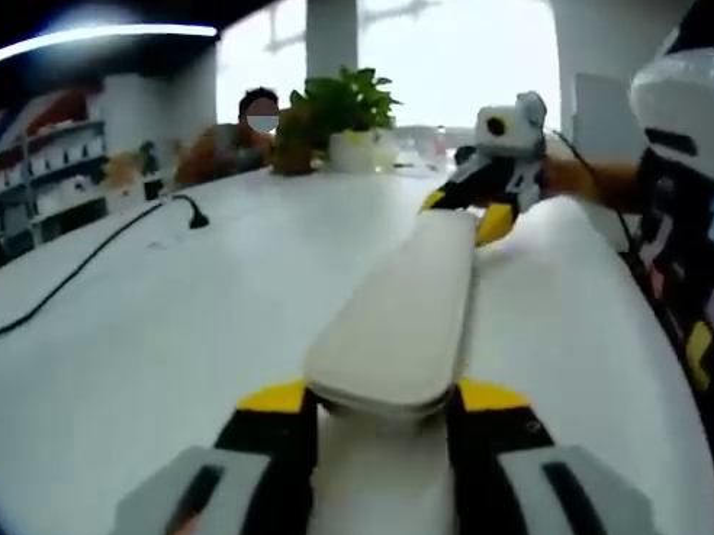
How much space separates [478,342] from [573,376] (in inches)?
2.54

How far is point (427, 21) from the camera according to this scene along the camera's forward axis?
198.0 cm

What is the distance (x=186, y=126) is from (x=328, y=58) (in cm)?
284.8

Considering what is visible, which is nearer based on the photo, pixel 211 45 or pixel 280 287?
pixel 280 287

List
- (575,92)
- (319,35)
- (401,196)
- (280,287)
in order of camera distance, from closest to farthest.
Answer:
1. (280,287)
2. (401,196)
3. (575,92)
4. (319,35)

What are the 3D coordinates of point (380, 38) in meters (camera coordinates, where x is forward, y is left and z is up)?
(2.247, -0.175, 2.133)

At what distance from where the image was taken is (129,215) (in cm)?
67.9

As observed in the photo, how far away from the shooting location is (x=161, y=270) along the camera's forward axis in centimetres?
31.0

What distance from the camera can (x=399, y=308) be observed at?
0.137 m

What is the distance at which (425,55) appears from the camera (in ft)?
7.027

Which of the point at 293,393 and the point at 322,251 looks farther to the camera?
the point at 322,251

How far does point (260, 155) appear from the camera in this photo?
4.174 ft

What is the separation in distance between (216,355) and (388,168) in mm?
885

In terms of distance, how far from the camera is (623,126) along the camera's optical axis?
1.342 meters

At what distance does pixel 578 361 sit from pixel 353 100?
3.227ft

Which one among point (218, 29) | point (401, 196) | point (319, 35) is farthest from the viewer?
point (218, 29)

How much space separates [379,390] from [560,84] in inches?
106.58

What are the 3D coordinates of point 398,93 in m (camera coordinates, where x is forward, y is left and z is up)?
(2.416, -0.350, 1.574)

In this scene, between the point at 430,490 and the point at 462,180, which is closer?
the point at 430,490

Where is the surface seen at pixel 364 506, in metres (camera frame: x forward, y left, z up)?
(0.090, 0.000, -0.092)

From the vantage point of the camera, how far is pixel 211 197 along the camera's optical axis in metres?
0.747

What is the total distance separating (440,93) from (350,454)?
8.985 ft

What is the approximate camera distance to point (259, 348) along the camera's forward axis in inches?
7.26
